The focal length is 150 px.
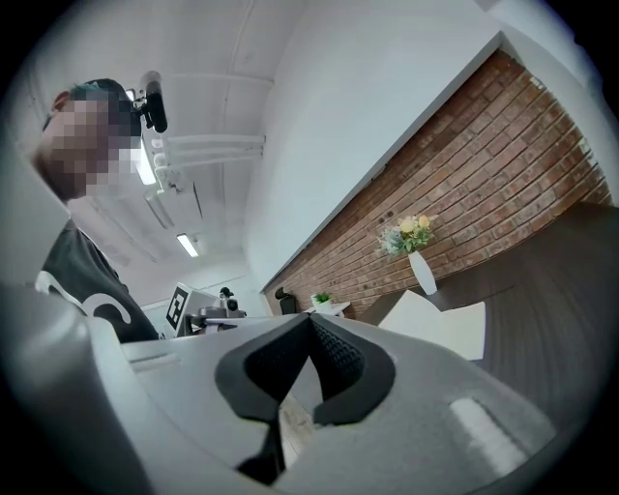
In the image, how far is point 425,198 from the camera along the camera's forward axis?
1.955 feet

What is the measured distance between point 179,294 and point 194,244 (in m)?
4.023

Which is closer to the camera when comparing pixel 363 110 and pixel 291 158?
pixel 363 110

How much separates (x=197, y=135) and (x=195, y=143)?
9.4 centimetres

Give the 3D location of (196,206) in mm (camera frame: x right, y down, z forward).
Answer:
(-1824, -582, 1977)

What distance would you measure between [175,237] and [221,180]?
6.308 ft

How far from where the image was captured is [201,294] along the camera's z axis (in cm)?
16.7

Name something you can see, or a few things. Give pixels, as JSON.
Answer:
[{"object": "notebook", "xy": [440, 325]}]

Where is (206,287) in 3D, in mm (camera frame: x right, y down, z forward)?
(-2999, 1293, 3621)

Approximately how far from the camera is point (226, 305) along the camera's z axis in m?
0.192

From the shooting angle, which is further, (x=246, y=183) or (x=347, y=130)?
(x=246, y=183)

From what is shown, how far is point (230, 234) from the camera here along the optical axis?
3670mm

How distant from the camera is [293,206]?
1.354m

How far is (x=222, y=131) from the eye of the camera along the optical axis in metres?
1.437

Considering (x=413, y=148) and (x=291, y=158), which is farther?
(x=291, y=158)

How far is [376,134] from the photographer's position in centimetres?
57.3

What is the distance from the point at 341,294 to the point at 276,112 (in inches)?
75.82

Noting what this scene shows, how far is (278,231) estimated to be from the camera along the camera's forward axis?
179.6 cm
